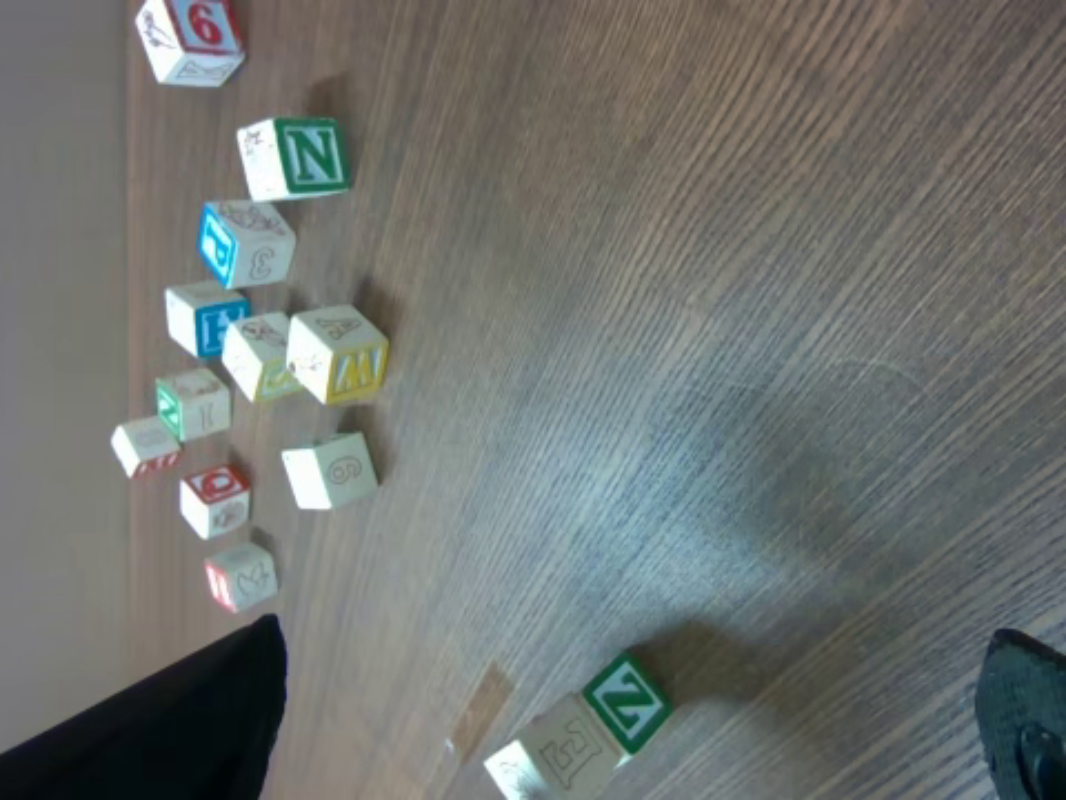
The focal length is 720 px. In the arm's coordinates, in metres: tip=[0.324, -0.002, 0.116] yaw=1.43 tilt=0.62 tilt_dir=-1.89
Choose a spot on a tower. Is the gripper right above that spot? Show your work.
Tower: pixel (594, 727)
Going straight down, the gripper lands at: (908, 407)
Error right in the picture ~ -0.085 m
Error up in the picture ~ -0.131 m
Picture right, in the arm's axes = (cos(yaw), sin(yaw)) = (cos(1.43), sin(1.43)) = (0.140, 0.990)
Picture up, in the arm's axes = (-sin(yaw), cos(yaw)) = (-0.990, 0.140)
Move = error right * picture right + error up * picture up = -0.085 * (0.140, 0.990) + (-0.131) * (-0.990, 0.140) = (0.118, -0.102) m
New position = tip + move = (0.324, -0.002) + (0.118, -0.102) = (0.442, -0.104) m
Length of the move = sqrt(0.118**2 + (-0.102)**2) = 0.156 m
Lined up (within 0.02 m)? 0.156 >= 0.02, so no
